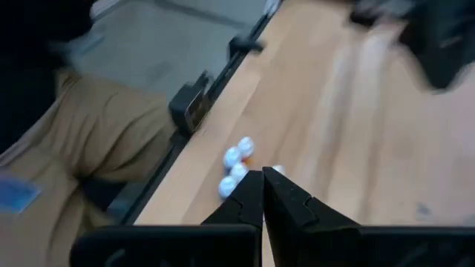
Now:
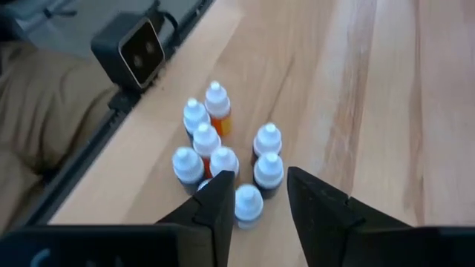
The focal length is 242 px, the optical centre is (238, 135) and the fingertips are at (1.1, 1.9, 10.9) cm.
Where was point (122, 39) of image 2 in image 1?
[189, 105]
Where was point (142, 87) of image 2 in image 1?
[193, 130]
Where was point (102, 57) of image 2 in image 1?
[174, 113]
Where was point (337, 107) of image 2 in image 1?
[321, 152]
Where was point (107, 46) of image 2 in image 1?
[179, 107]
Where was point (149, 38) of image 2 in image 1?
[201, 100]
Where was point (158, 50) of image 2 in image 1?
[204, 106]
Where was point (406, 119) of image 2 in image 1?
[366, 164]
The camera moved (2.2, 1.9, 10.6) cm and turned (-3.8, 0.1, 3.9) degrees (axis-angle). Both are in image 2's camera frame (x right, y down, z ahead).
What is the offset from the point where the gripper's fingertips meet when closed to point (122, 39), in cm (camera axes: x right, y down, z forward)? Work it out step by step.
In image 1: (189, 105)
Lens distortion: small
Without the rotation = (189, 105) rotated by (3.8, -0.1, -3.9) degrees = (186, 92)
Shift in x = 186 − 122 = 64 px
Pixels from centre = 186 − 238 = -52 px
Depth = (focal length × move right − pixels from centre × move ahead) / shift = (242 × 2.2 − (-52) × 10.6) / 64 = (532.4 − (-551.2)) / 64 = 1083.6 / 64 = 16.9 cm
Right of the camera = (x − centre x) × depth / focal length = (122 − 238) × 16.9 / 242 = -8.1 cm
Down from the camera = (y − centre y) × depth / focal length = (39 − 135) × 16.9 / 242 = -6.7 cm
Offset = (right, down, depth) − fingertips = (-8.1, -6.7, 16.9) − (1.1, 1.9, 10.9) = (-9.2, -8.6, 6.0) cm
Would closing now pinch that exact spot? no
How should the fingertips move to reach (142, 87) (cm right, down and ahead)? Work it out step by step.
In image 1: (193, 130)
Lens distortion: small
Without the rotation = (193, 130) rotated by (3.8, -0.1, -3.9) degrees = (192, 117)
Shift in x = 192 − 142 = 50 px
Pixels from centre = 192 − 238 = -46 px
Depth = (focal length × move right − pixels from centre × move ahead) / shift = (242 × 2.2 − (-46) × 10.6) / 50 = (532.4 − (-487.6)) / 50 = 1020 / 50 = 20.4 cm
Right of the camera = (x − centre x) × depth / focal length = (142 − 238) × 20.4 / 242 = -8.1 cm
Down from the camera = (y − centre y) × depth / focal length = (87 − 135) × 20.4 / 242 = -4.0 cm
Offset = (right, down, depth) − fingertips = (-8.1, -4.0, 20.4) − (1.1, 1.9, 10.9) = (-9.2, -5.9, 9.5) cm
Would closing now pinch that exact spot? no
